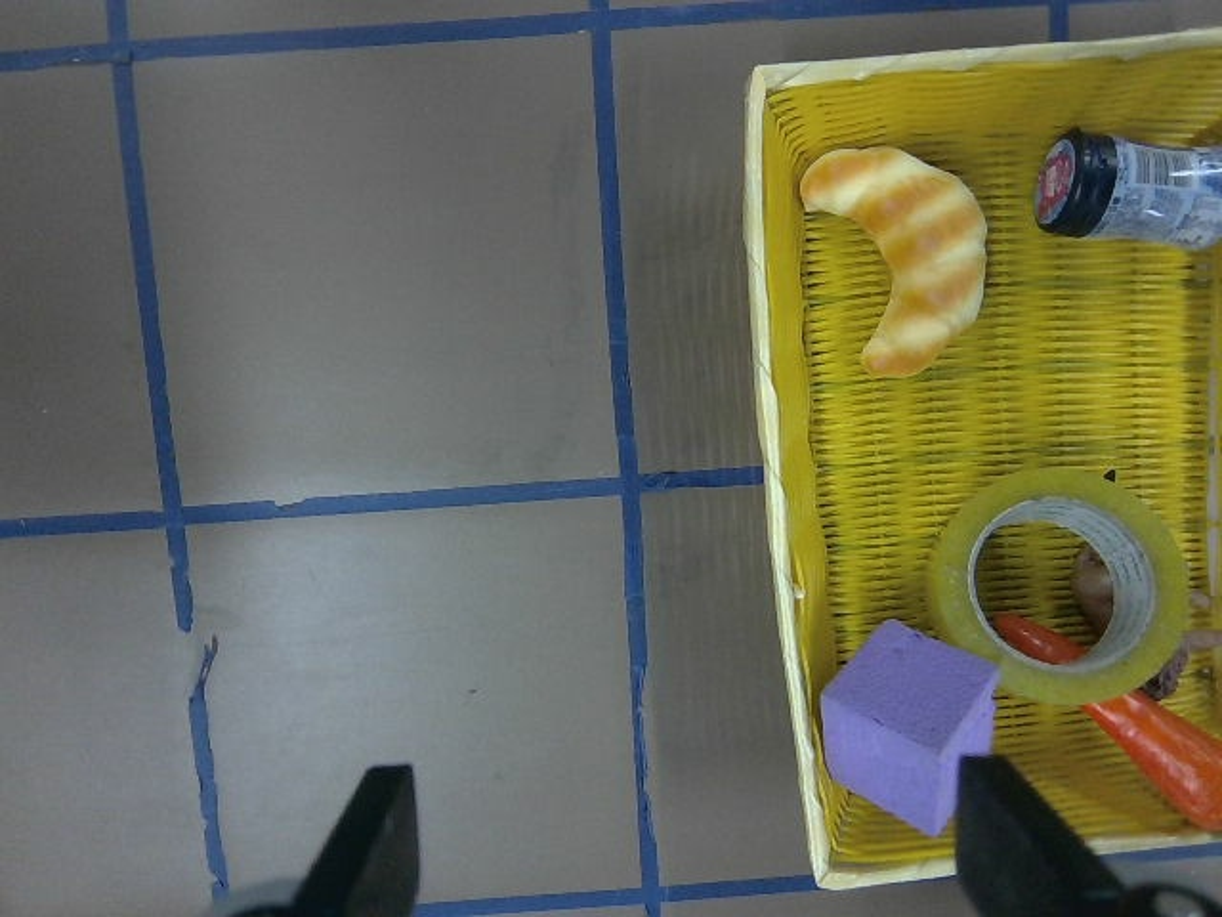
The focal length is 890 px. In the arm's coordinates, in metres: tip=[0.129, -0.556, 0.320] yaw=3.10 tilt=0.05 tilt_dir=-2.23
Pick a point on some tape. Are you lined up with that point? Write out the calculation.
Tape: at (1066, 497)
Where the gripper would land: (624, 533)
Error right in the picture ≈ 0.210 m
Error up in the picture ≈ 0.020 m
Picture right, in the arm's axes = (cos(yaw), sin(yaw)) = (cos(3.10), sin(3.10)) = (-0.999, 0.042)
Picture up, in the arm's axes = (-sin(yaw), cos(yaw)) = (-0.042, -0.999)
Move = error right × picture right + error up × picture up = 0.210 × (-0.999, 0.042) + 0.020 × (-0.042, -0.999) = (-0.211, -0.011) m
New position = tip + move = (0.129, -0.556) + (-0.211, -0.011) = (-0.082, -0.567) m
Length of the move = √((-0.211)² + (-0.011)²) = 0.211 m
Lined up (within 0.02 m)? 0.211 ≥ 0.02, so no
